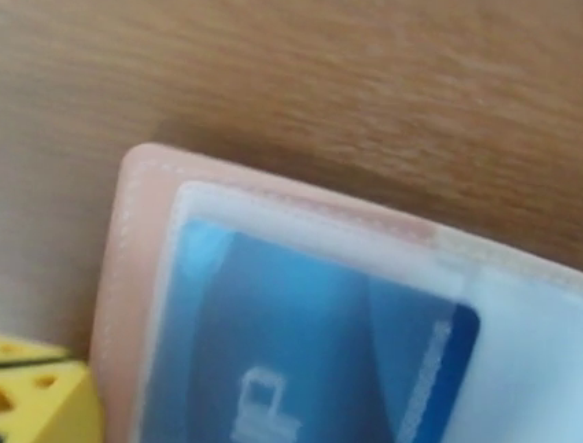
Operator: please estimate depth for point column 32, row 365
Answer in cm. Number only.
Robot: 9.5
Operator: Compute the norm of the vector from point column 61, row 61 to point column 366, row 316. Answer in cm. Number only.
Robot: 9.3
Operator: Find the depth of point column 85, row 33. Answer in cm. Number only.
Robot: 12.6
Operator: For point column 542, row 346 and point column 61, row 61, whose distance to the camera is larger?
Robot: point column 61, row 61
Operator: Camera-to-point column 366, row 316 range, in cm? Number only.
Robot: 10.2
